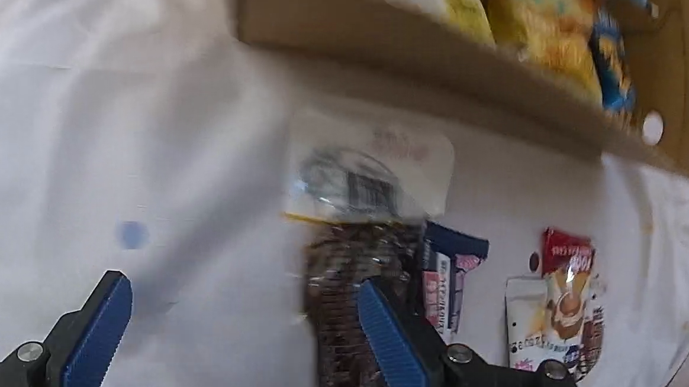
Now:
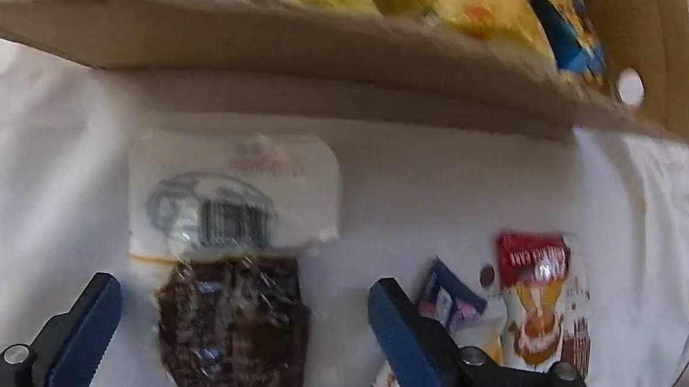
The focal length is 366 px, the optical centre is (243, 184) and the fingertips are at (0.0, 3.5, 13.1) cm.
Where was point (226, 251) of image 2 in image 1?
[370, 216]
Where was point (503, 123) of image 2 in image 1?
[553, 141]
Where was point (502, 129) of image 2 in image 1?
[554, 147]
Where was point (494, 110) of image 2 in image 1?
[548, 129]
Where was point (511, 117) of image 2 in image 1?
[559, 137]
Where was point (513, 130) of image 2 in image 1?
[562, 149]
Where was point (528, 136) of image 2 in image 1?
[571, 155]
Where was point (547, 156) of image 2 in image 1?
[582, 173]
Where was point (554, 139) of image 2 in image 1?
[589, 160]
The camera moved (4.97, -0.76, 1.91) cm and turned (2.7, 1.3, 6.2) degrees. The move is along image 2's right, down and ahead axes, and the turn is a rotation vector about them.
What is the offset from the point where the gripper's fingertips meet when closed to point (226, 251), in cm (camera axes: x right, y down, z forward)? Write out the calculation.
In image 1: (370, 216)
Lens distortion: small
Without the rotation = (370, 216) rotated by (-2.7, -1.3, -6.2) degrees = (365, 220)
Disparity in x = 365 − 226 = 139 px
Pixels from centre = 365 − 243 = 122 px
Depth = (focal length × move right − pixels from centre × move ahead) / disparity = (366 × 4.97 − 122 × 1.91) / 139 = (1819.02 − 233.02) / 139 = 1586 / 139 = 11.4 cm
Right of the camera = (x − centre x) × depth / focal length = (226 − 243) × 11.4 / 366 = -0.5 cm
Down from the camera = (y − centre y) × depth / focal length = (251 − 184) × 11.4 / 366 = 2.1 cm
From the fingertips = (right, down, depth) − fingertips = (-0.5, 2.1, 11.4) − (0.0, 3.5, 13.1) = (-0.5, -1.4, -1.7) cm
Is that point where the fingertips would close? maybe
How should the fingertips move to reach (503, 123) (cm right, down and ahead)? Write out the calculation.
In image 1: (553, 141)
Lens distortion: too large to triangulate
Depth by eye ≈ 13.6 cm
Right of the camera ≈ 12.0 cm
Down from the camera ≈ -2.8 cm
From the fingertips = (right, down, depth) − fingertips = (12.0, -2.8, 13.6) − (0.0, 3.5, 13.1) = (12.0, -6.3, 0.5) cm
Is that point where the fingertips would close? no
